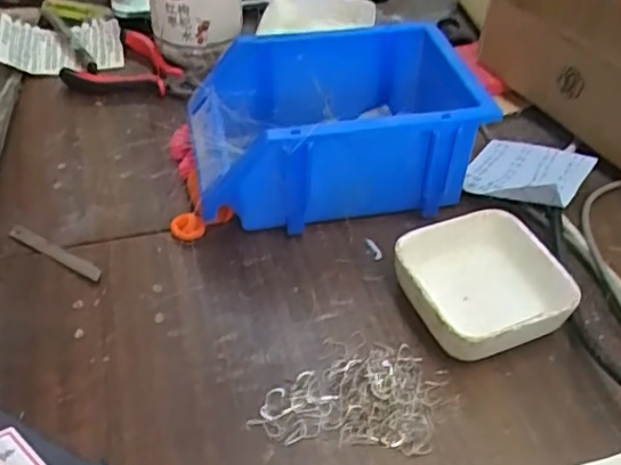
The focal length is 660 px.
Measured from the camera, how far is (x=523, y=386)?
351mm

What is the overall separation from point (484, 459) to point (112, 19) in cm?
48.8

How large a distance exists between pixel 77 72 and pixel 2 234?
0.575 ft

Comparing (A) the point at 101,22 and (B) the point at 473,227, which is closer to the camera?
(B) the point at 473,227

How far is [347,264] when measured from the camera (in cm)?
40.8

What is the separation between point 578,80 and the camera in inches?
18.44

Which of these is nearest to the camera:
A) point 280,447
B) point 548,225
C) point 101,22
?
point 280,447

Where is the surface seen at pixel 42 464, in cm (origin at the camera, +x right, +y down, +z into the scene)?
(-9.9, 8.6, 24.4)

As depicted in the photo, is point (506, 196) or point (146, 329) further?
point (506, 196)

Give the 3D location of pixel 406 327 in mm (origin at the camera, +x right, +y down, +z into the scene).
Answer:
(55, 54, 374)

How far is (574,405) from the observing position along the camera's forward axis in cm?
34.4

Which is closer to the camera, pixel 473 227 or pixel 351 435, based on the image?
pixel 351 435

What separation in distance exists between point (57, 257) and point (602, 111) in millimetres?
376

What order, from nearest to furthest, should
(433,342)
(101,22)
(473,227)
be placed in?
(433,342)
(473,227)
(101,22)

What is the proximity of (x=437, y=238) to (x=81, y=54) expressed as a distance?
35.2cm

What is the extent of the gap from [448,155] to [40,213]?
10.41 inches

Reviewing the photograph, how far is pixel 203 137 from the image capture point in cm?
41.8

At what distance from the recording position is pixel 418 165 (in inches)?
16.22

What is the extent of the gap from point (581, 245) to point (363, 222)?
141mm

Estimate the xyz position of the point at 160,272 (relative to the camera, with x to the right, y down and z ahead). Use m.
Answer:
(-0.091, 0.025, 0.399)

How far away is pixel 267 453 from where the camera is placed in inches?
12.58

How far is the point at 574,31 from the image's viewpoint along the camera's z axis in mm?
467

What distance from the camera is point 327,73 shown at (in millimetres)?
484
